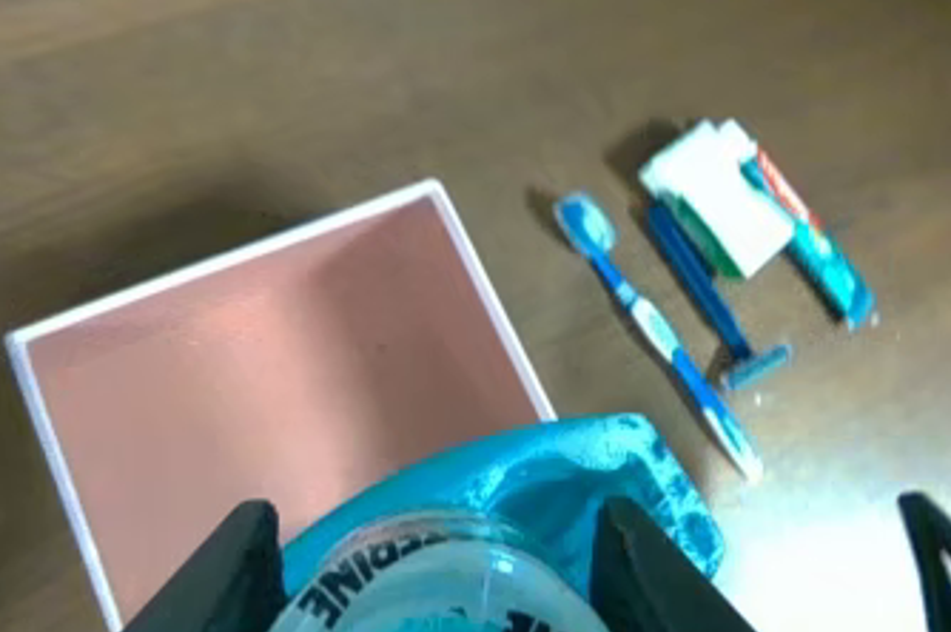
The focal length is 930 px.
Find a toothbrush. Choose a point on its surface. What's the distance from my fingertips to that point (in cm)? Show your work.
Where the fingertips would meet: at (437, 548), depth: about 9.5 cm
Toothbrush: at (587, 229), depth: about 52.3 cm
Ahead = object depth - fingertip depth = 52.3 - 9.5 = 42.8 cm
Right of the fingertips: about 8.1 cm
Down from the fingertips: about -2.9 cm
Total distance = sqrt(ahead^2 + right^2 + down^2) = sqrt(42.8^2 + 8.1^2 + (-2.9)^2) = 43.7 cm
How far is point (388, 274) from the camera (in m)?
0.50
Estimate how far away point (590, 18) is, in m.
0.60
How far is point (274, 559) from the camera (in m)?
0.09
